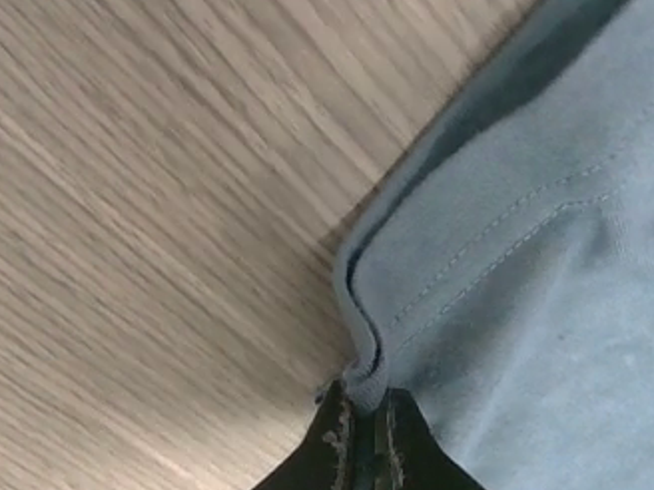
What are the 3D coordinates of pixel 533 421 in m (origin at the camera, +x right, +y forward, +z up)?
(0.044, 0.162, -0.038)

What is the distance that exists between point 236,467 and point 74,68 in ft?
0.256

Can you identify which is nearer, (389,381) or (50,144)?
(50,144)

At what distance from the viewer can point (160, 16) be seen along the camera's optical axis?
12.6cm

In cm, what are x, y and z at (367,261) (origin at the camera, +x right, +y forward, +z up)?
(0.8, 14.3, -0.3)

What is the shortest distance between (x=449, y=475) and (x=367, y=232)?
57 millimetres

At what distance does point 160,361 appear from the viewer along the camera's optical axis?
0.468 feet

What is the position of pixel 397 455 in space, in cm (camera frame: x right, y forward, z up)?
(1.0, 10.3, -2.8)

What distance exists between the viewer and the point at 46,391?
0.460 feet

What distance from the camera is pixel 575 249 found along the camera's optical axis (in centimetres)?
15.0

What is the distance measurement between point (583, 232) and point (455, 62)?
42mm

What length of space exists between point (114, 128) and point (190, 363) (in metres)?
0.044

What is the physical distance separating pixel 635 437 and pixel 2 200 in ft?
0.446

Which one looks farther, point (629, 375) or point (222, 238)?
point (629, 375)

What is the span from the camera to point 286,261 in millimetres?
142

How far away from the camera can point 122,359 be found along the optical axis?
14.1cm

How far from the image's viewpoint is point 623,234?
5.96 inches

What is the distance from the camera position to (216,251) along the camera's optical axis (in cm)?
13.9

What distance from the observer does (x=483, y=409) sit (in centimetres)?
15.6
